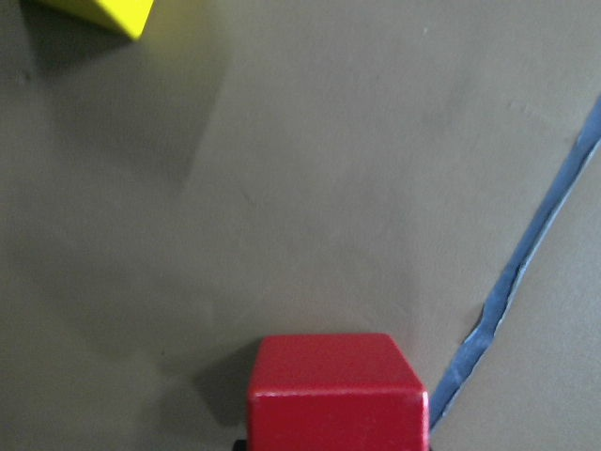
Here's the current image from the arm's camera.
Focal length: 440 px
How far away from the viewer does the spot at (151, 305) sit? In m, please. Approximately 0.165 m
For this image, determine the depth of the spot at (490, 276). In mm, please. Approximately 166 mm
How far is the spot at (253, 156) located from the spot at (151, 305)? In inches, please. Approximately 2.7 in
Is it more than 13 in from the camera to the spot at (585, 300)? Nope
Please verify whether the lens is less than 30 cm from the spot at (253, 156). Yep
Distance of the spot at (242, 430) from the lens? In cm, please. Approximately 16.8 cm
